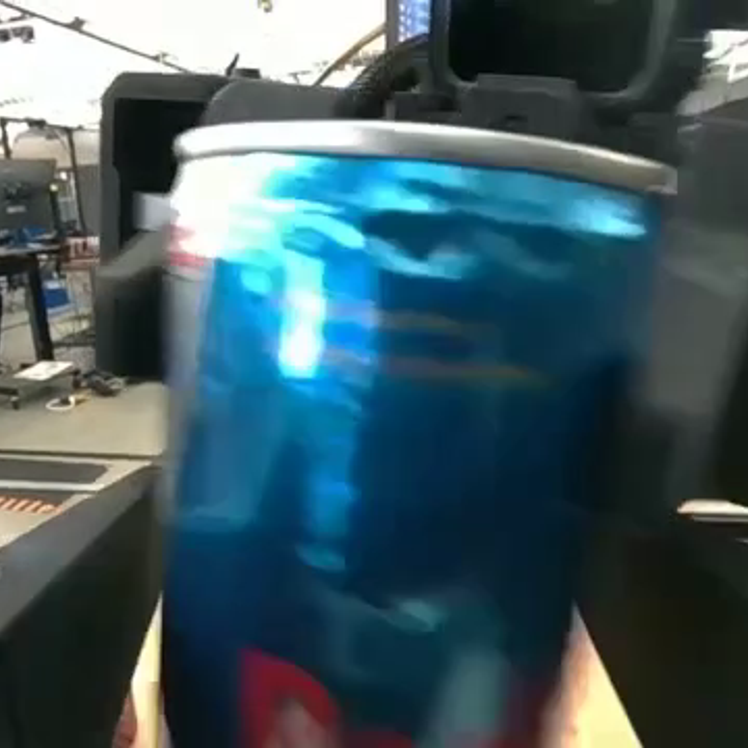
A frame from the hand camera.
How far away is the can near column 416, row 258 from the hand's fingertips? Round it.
~6 cm
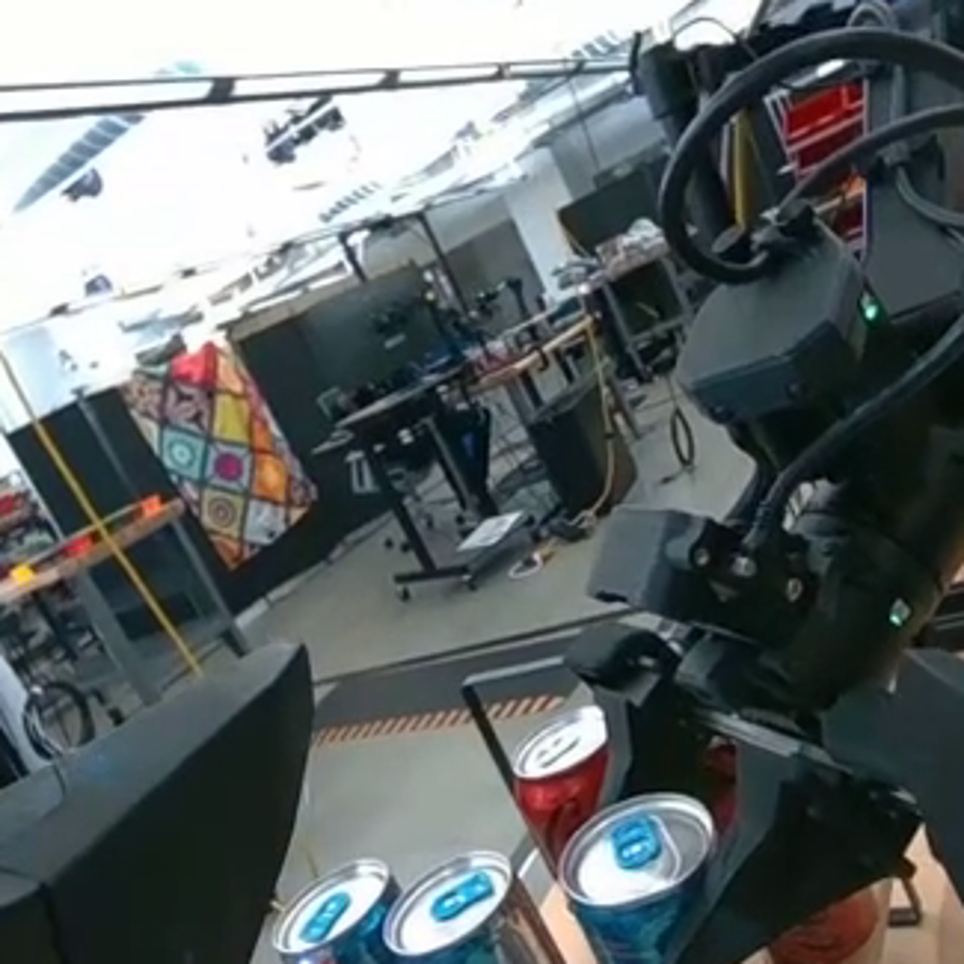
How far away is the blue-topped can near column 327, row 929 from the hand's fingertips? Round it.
~31 cm
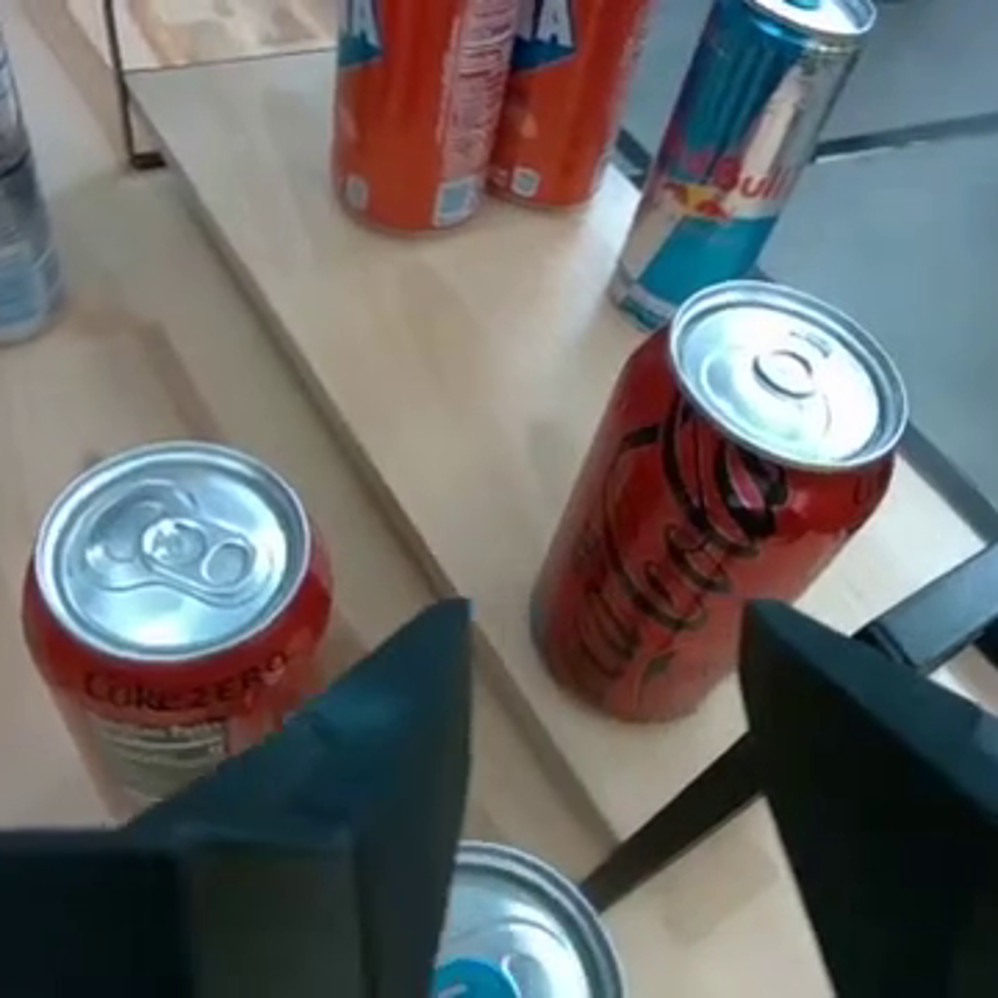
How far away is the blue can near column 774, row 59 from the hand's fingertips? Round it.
~24 cm
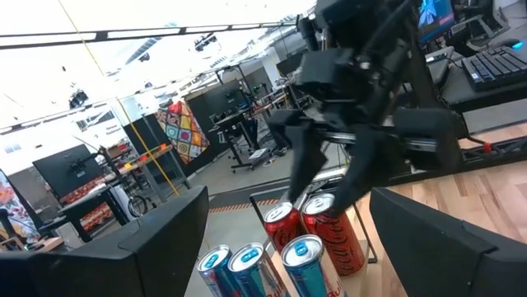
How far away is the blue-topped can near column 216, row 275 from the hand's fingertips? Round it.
~30 cm
